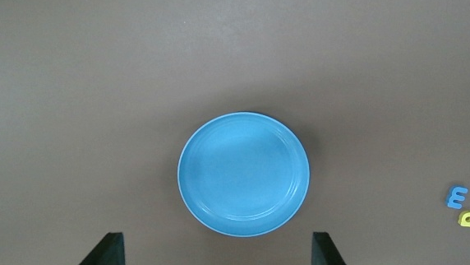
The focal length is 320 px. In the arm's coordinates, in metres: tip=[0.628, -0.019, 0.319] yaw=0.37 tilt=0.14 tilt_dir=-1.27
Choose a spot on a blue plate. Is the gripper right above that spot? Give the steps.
Blue plate: at (245, 168)
Where the gripper would land: (233, 115)
Error right in the image ≈ 0.015 m
Error up in the image ≈ -0.087 m
Image right, in the arm's axes = (cos(yaw), sin(yaw)) = (cos(0.37), sin(0.37)) = (0.932, 0.362)
Image up, in the arm's axes = (-sin(yaw), cos(yaw)) = (-0.362, 0.932)
Move = error right * image right + error up * image up = 0.015 * (0.932, 0.362) + (-0.087) * (-0.362, 0.932) = (0.045, -0.076) m
Target = tip + move = (0.628, -0.019) + (0.045, -0.076) = (0.673, -0.095) m
Length of the move = sqrt(0.045^2 + (-0.076)^2) = 0.088 m
Lined up (within 0.02 m)? 0.088 >= 0.02, so no
